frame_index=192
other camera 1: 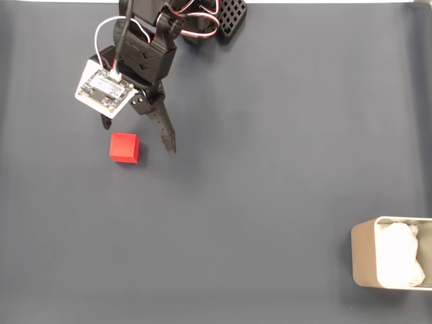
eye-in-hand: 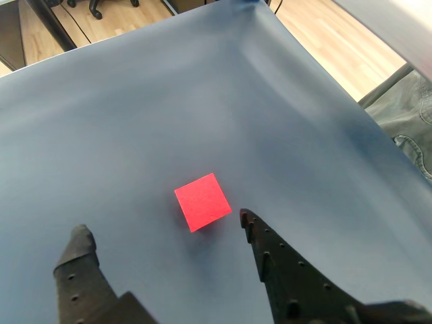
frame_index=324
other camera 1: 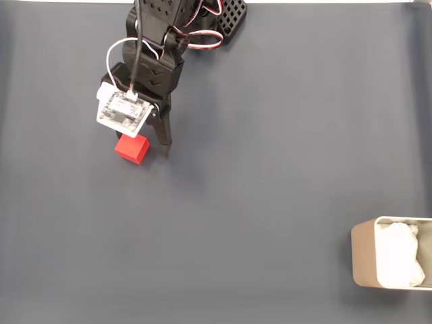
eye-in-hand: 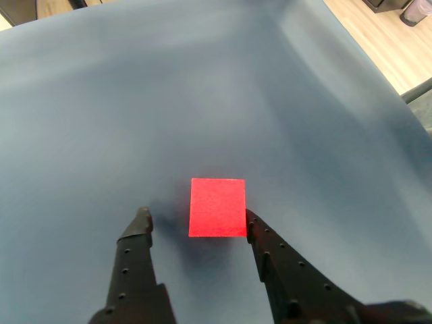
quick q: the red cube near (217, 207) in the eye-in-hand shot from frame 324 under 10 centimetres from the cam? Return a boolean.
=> False
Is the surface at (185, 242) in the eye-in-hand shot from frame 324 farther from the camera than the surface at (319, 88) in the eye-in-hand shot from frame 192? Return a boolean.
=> False
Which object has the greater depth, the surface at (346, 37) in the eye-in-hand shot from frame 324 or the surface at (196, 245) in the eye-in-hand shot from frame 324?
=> The surface at (346, 37) in the eye-in-hand shot from frame 324.
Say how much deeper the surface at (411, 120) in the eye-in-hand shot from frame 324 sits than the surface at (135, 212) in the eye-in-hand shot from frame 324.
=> 4.6 centimetres.
